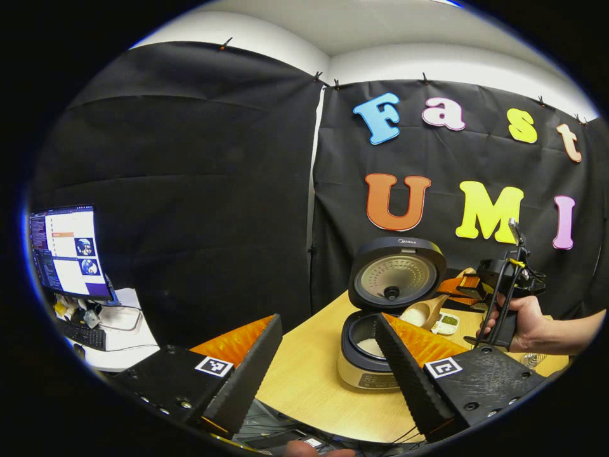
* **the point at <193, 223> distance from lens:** 0.667 m
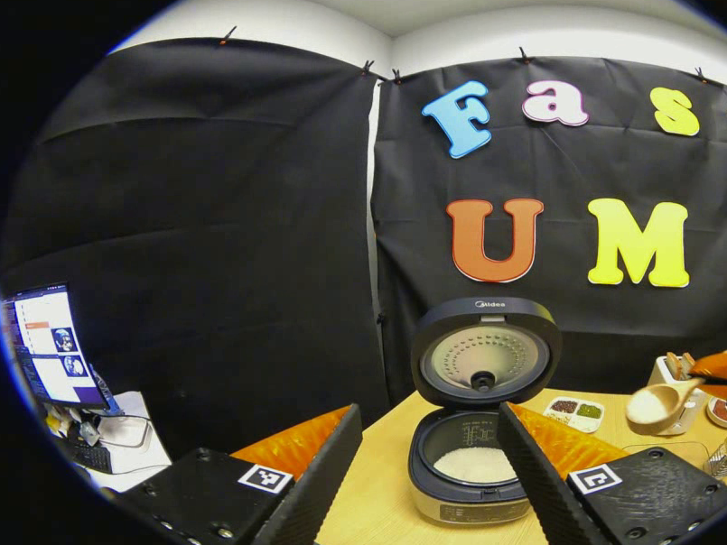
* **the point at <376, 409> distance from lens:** 1.062 m
